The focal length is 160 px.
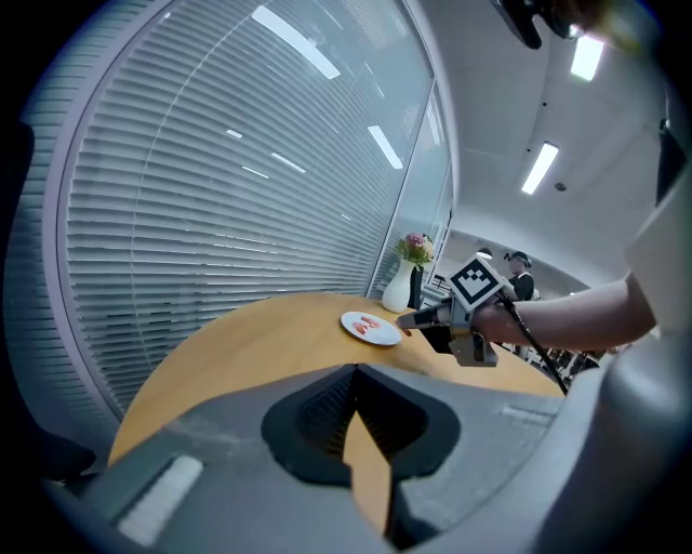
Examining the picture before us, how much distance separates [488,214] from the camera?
282.7 cm

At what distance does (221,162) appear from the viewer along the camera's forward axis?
234 millimetres

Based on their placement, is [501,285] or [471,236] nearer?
[501,285]

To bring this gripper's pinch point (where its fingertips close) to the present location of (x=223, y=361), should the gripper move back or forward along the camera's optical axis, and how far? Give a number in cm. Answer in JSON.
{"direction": "forward", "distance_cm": 5.1}

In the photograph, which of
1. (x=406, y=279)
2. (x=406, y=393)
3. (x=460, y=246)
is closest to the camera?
(x=406, y=393)

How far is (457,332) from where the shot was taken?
0.683 ft

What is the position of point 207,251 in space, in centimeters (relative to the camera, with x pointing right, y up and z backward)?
(-30.1, 6.0, -28.1)

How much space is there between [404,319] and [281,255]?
0.358 meters

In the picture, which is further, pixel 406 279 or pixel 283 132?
pixel 406 279

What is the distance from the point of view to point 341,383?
84 mm

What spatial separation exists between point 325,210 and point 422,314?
0.417 meters

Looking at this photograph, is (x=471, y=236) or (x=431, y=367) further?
(x=471, y=236)

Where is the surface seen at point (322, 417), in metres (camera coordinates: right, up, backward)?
(-0.013, -0.068, -0.066)

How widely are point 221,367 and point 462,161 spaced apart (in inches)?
152.13

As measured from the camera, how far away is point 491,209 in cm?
277.4

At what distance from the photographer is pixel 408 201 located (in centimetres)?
94.3

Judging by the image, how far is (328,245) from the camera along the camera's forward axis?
568 millimetres

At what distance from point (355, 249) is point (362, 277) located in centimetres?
19.8

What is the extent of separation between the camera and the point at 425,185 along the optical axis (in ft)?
3.626

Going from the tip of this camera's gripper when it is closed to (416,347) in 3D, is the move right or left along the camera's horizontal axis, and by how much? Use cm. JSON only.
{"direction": "right", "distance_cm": 16.0}

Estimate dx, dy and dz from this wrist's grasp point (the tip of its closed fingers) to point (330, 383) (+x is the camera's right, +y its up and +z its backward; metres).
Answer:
(-0.018, -0.002, 0.032)

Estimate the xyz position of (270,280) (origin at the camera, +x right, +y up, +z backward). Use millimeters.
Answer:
(-220, -4, -437)

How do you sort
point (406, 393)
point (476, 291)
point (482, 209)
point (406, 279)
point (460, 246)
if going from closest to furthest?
1. point (406, 393)
2. point (476, 291)
3. point (406, 279)
4. point (482, 209)
5. point (460, 246)

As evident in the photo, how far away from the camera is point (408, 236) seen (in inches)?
21.77

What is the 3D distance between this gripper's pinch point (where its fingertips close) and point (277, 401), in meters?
0.065

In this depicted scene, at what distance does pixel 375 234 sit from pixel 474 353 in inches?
27.25

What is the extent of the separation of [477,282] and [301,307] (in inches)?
14.35
